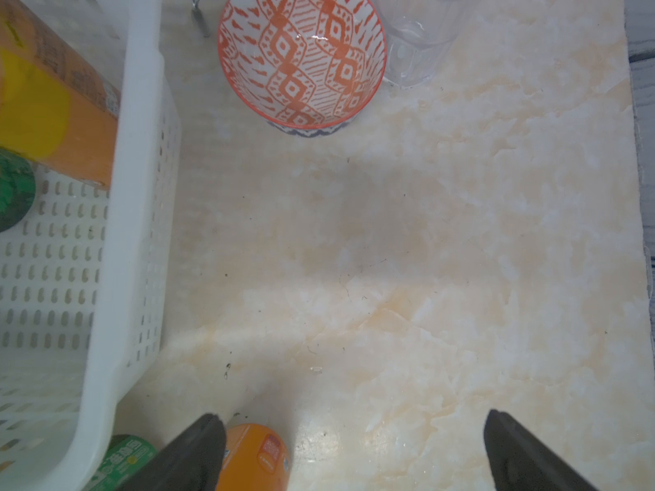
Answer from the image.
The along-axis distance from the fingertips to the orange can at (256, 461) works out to 4.1 centimeters.
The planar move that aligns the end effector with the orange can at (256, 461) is 6.6 centimeters left and 10.1 centimeters down.
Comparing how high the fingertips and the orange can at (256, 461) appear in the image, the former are higher.
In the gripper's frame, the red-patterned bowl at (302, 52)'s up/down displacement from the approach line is 12.9 centimeters up.
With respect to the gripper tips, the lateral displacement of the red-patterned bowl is 4.8 centimeters left.
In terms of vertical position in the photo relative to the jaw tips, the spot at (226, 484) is further down.
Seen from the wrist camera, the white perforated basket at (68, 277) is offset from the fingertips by 22.3 centimeters left.
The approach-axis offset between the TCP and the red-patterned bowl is 21.6 centimeters.
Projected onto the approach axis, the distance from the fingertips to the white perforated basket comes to 11.8 centimeters.
